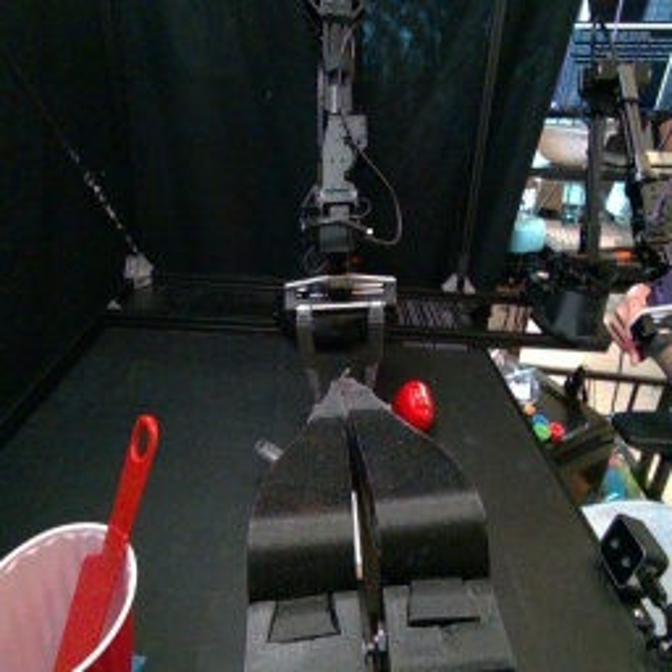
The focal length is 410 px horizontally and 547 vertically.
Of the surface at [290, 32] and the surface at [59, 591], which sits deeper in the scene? The surface at [290, 32]
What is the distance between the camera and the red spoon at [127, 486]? Roughly 265 mm
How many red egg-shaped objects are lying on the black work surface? Just one
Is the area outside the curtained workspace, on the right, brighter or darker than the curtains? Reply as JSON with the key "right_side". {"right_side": "brighter"}
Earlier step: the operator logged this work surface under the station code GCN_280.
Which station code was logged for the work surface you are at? The work surface was logged under station code GCN_280.
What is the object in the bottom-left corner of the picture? It is a red cup with a white inside, holding a red utensil.
